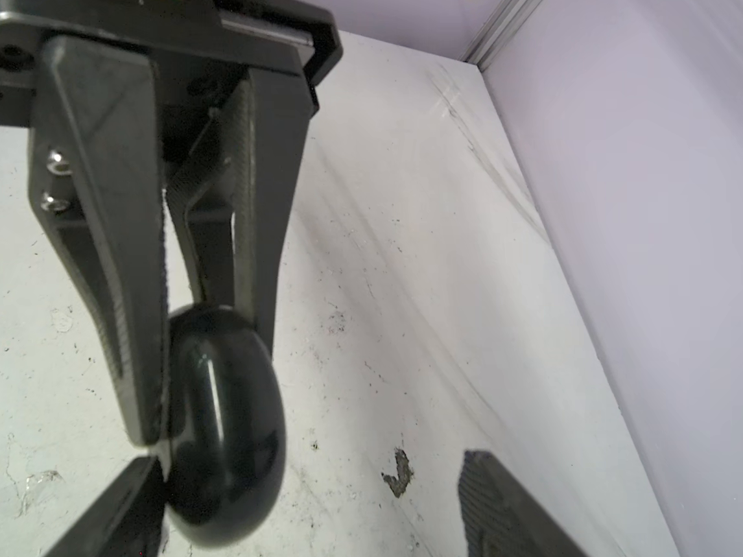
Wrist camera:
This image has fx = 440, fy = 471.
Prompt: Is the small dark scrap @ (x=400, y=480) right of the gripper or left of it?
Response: right

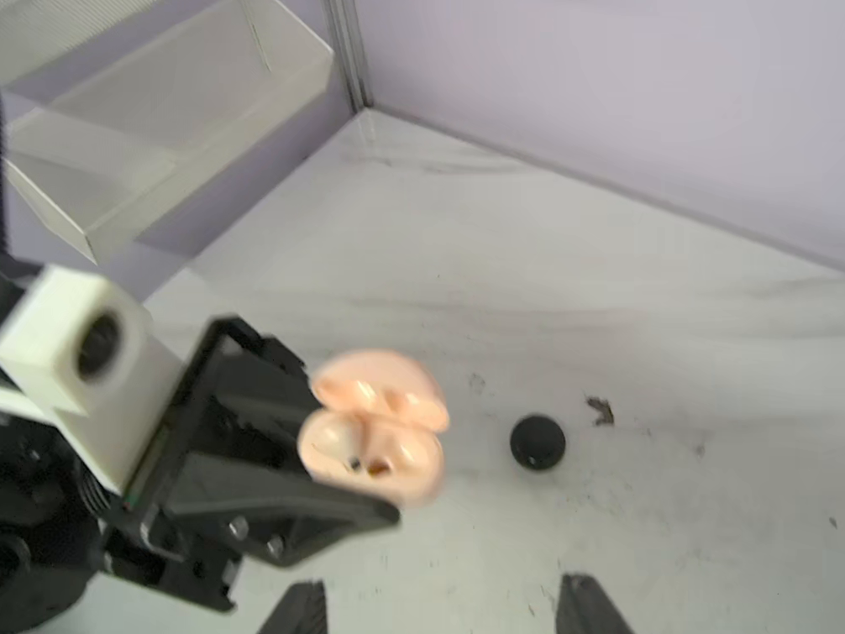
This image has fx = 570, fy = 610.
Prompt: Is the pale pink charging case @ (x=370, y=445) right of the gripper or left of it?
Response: left

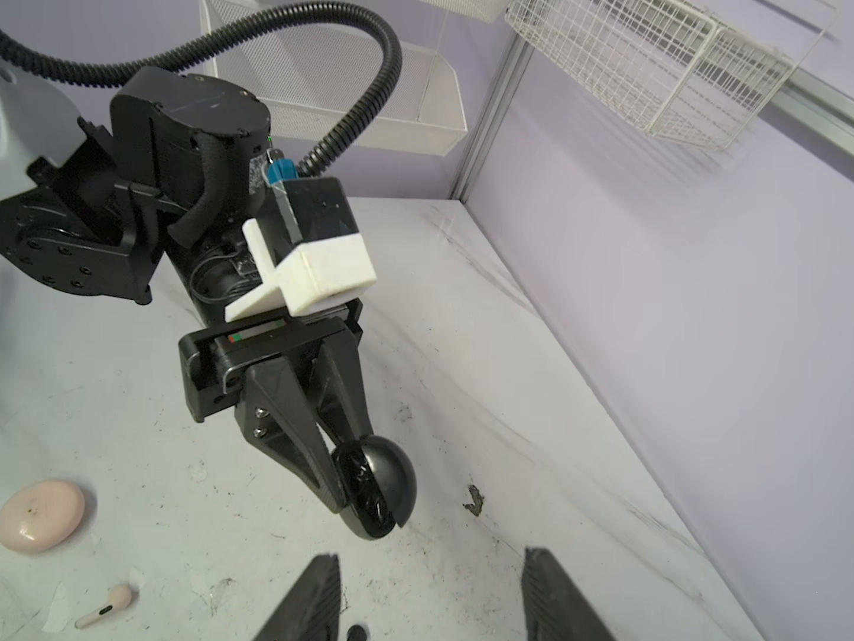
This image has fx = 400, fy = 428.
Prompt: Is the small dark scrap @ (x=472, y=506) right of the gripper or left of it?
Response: right

